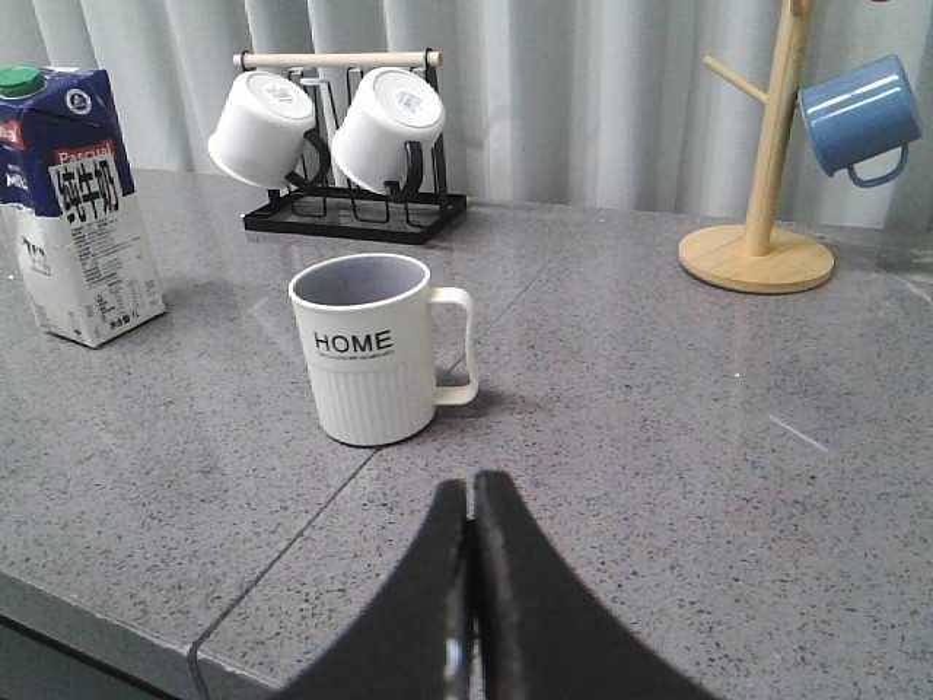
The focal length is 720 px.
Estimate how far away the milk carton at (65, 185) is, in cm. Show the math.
True size: about 20.3 cm
Endpoints: (36, 69), (104, 342)
Size in pixels = sqrt((104 - 36)^2 + (342 - 69)^2) = 281 px
Distance = focal length * true size / size in pixels = 720 * 20.3 / 281 = 52.0 cm
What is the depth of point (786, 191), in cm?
76.2
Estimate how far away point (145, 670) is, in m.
0.338
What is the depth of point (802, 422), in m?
0.437
